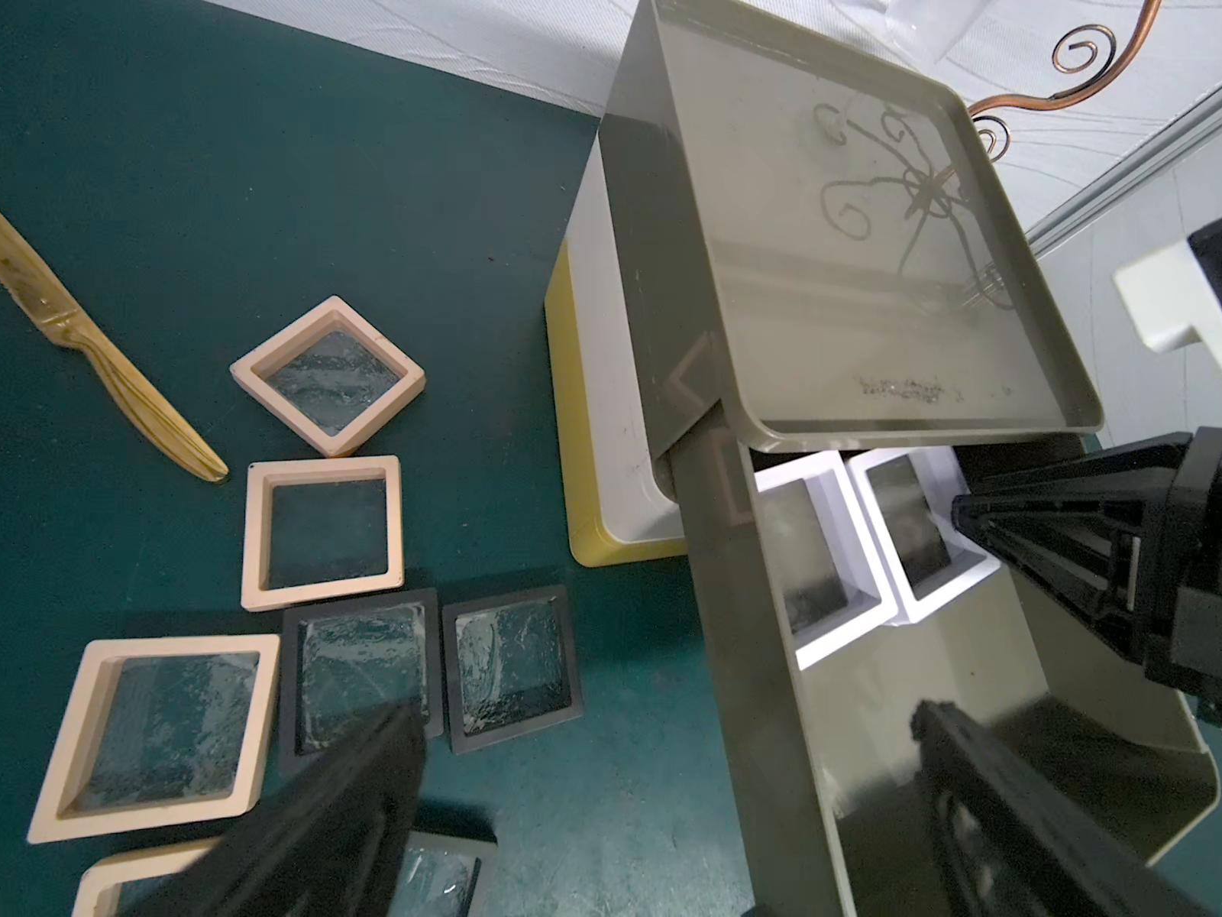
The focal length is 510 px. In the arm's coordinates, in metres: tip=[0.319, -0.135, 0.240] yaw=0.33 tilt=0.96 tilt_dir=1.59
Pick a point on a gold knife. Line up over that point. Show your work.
Gold knife: at (150, 403)
Going straight down, the gripper lands at: (510, 712)
Error right in the picture ≈ -0.197 m
Error up in the picture ≈ 0.137 m
Picture right, in the arm's axes = (cos(yaw), sin(yaw)) = (cos(0.33), sin(0.33)) = (0.946, 0.324)
Picture up, in the arm's axes = (-sin(yaw), cos(yaw)) = (-0.324, 0.946)
Move = error right · picture right + error up · picture up = -0.197 · (0.946, 0.324) + 0.137 · (-0.324, 0.946) = (-0.231, 0.066) m
Goal = tip + move = (0.319, -0.135) + (-0.231, 0.066) = (0.088, -0.069) m
Length of the move = √((-0.231)² + 0.066²) = 0.240 m
Lined up to begin with (within 0.02 m)? 0.240 ≥ 0.02, so no
